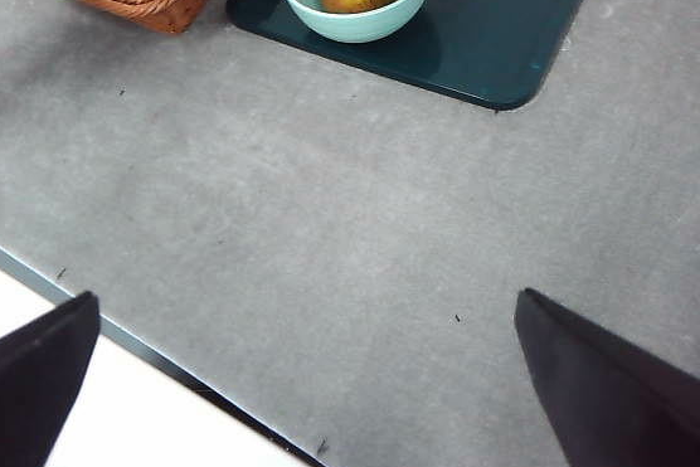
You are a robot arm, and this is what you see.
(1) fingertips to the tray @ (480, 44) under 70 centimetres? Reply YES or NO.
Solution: YES
